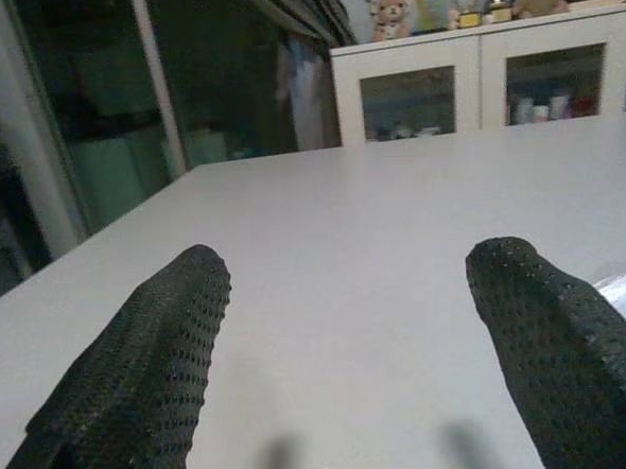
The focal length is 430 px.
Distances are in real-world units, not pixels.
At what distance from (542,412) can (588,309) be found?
20 millimetres

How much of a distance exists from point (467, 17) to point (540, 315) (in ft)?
4.695

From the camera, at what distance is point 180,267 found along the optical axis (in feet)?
0.280

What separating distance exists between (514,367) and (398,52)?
1.104 m

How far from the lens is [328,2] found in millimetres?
1313

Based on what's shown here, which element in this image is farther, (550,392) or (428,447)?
(428,447)

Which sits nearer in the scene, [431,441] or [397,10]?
[431,441]

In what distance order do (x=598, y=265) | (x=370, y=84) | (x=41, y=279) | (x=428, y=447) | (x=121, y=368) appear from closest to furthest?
(x=121, y=368)
(x=428, y=447)
(x=598, y=265)
(x=41, y=279)
(x=370, y=84)

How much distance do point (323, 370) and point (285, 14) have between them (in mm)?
1346

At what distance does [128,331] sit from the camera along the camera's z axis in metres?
0.066

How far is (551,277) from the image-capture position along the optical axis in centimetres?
7.6

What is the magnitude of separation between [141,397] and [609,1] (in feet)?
4.530

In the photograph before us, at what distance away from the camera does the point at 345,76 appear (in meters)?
1.089

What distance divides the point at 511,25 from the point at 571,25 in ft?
0.470

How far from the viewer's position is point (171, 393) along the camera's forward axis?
69mm

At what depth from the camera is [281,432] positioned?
0.180 meters

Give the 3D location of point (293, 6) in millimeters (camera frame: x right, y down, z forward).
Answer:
(-61, -697, 1313)

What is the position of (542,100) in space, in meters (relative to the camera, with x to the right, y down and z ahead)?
(0.630, -0.368, 1.172)

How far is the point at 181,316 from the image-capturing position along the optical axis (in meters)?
0.074

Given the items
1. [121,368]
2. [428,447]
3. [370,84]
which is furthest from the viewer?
[370,84]

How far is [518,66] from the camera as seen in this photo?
109.2 centimetres

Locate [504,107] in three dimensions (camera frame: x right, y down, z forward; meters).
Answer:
(0.500, -0.332, 1.119)
